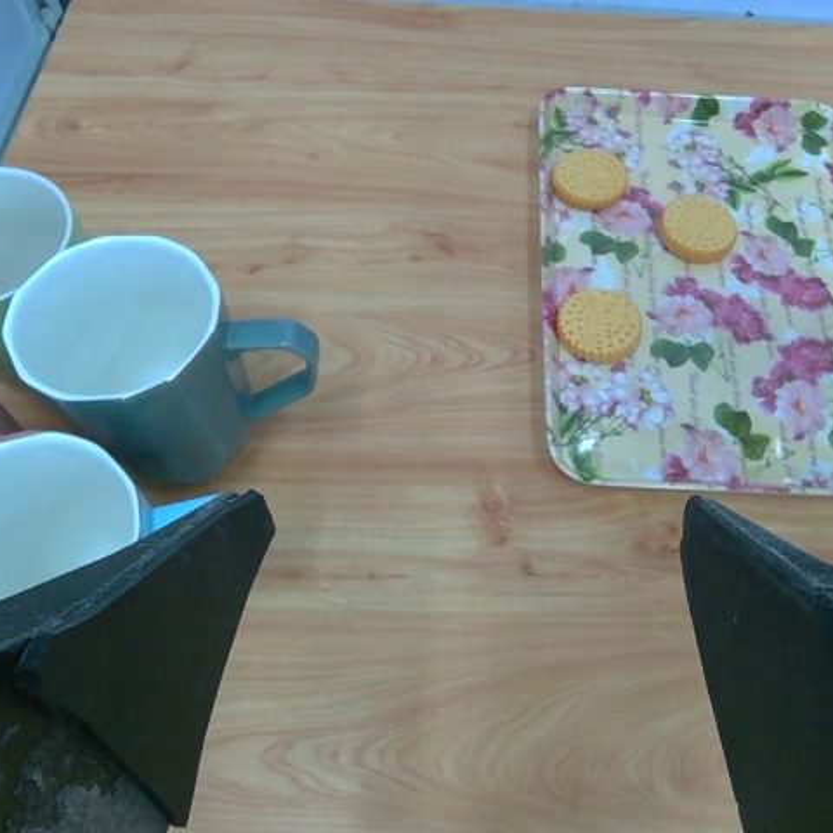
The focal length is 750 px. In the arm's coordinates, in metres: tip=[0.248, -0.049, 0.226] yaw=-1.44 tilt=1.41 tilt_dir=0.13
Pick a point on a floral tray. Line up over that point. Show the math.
Floral tray: at (767, 398)
Going straight down, the gripper lands at: (455, 700)
Error right in the image ≈ 0.171 m
Error up in the image ≈ 0.161 m
Image right, in the arm's axes = (cos(yaw), sin(yaw)) = (cos(-1.44), sin(-1.44)) = (0.130, -0.991)
Image up, in the arm's axes = (-sin(yaw), cos(yaw)) = (0.991, 0.130)
Move = error right × image right + error up × image up = 0.171 × (0.130, -0.991) + 0.161 × (0.991, 0.130) = (0.182, -0.149) m
New position = tip + move = (0.248, -0.049) + (0.182, -0.149) = (0.430, -0.198) m
Length of the move = √(0.182² + (-0.149)²) = 0.235 m
Lined up before moving (within 0.02 m)? 0.235 ≥ 0.02, so no
